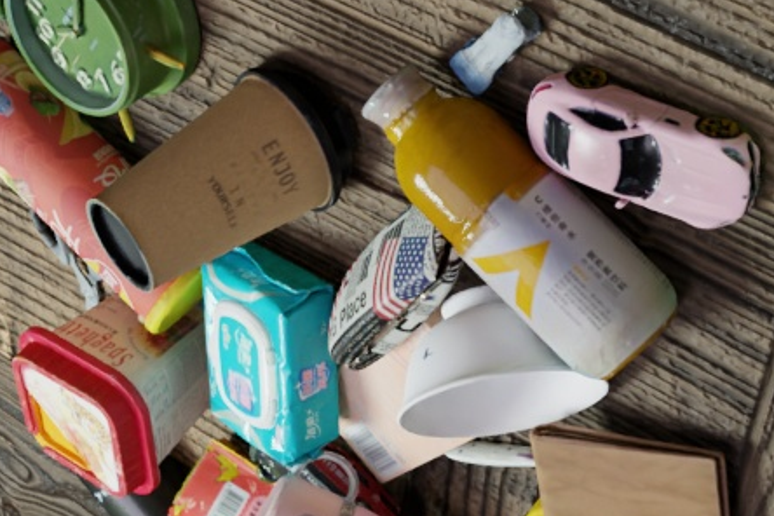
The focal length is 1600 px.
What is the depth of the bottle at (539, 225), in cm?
82.4
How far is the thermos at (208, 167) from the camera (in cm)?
91.0
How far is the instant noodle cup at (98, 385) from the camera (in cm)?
111.7
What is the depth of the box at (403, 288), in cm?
92.4
